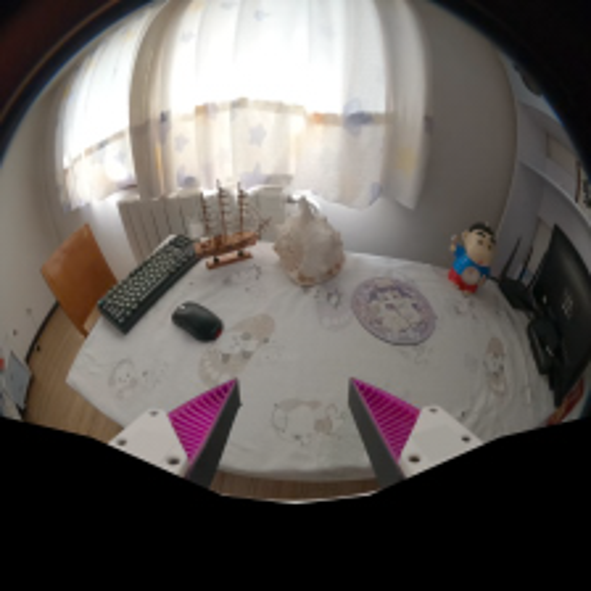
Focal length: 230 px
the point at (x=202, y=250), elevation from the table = 7 cm.
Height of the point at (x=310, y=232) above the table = 12 cm.
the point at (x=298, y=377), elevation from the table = 0 cm.
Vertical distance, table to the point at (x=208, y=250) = 6 cm.
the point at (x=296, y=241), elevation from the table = 9 cm.
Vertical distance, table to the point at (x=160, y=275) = 4 cm.
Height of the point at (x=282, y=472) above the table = 0 cm.
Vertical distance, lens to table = 38 cm.
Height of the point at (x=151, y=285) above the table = 4 cm.
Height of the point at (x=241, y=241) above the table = 6 cm.
